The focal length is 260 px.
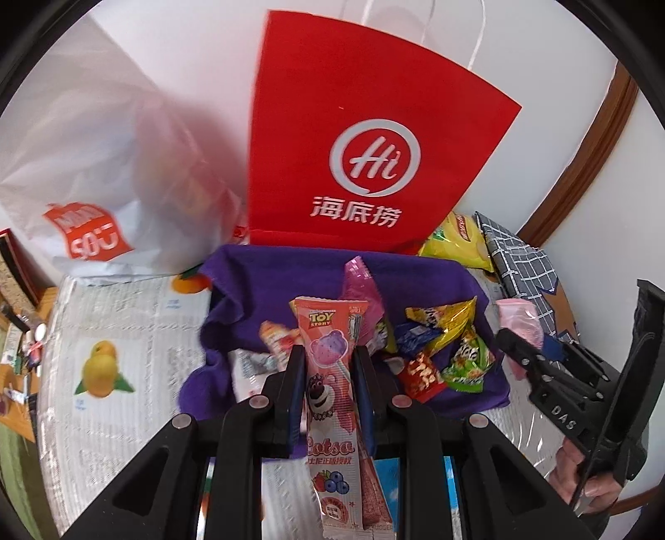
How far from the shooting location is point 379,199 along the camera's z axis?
0.248 m

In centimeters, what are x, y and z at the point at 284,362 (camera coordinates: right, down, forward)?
(-2.9, 4.8, 16.2)

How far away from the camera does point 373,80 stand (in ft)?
0.468

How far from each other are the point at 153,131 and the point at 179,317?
0.618 feet

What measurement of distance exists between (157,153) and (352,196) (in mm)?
188

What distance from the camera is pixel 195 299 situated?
258 mm

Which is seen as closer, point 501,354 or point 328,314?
point 328,314

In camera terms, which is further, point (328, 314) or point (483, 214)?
point (483, 214)

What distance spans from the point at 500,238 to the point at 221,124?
0.540 meters

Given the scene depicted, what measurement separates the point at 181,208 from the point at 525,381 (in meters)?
0.514

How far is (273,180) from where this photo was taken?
0.712ft

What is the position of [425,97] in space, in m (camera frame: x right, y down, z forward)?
(0.079, -0.155, 0.153)

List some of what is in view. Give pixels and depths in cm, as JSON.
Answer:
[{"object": "purple cloth", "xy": [258, 270], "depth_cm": 28.6}, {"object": "lollipop pack", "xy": [328, 398], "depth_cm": 10.0}]

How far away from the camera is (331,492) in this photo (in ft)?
0.265

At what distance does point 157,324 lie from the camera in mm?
230

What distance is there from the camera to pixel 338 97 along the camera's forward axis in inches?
6.09

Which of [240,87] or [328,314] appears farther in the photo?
[240,87]

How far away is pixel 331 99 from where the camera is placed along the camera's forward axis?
15.6cm
